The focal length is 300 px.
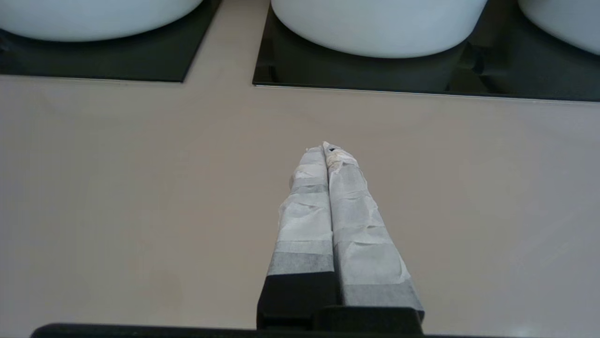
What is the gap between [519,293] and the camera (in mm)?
210

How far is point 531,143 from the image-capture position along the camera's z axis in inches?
11.55

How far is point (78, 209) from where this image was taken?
0.810ft

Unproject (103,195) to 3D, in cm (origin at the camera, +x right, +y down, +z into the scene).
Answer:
(-16.8, 2.2, 25.5)

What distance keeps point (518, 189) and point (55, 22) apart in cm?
54.0

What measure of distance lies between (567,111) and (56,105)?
0.553m

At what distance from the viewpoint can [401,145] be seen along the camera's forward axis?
0.290 meters

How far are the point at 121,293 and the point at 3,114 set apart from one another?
0.844ft

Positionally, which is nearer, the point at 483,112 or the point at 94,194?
the point at 94,194

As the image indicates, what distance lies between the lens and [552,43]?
39.6 cm

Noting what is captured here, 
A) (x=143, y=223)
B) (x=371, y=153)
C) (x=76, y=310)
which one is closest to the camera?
(x=76, y=310)

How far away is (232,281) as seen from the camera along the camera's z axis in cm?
21.4

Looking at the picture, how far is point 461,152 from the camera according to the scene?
0.285 m

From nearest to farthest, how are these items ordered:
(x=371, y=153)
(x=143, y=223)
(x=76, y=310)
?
(x=76, y=310) → (x=143, y=223) → (x=371, y=153)

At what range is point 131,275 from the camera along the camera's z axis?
8.50 inches

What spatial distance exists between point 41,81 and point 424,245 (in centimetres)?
44.1

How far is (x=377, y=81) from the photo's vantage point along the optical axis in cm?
34.3

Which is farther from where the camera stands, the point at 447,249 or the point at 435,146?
the point at 435,146

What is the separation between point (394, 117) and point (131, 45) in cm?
34.4

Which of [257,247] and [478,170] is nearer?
[257,247]

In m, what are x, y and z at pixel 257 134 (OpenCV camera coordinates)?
(-0.042, -0.035, 0.298)

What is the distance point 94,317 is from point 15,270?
76 millimetres

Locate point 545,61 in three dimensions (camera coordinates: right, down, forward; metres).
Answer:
(0.307, -0.136, 0.369)
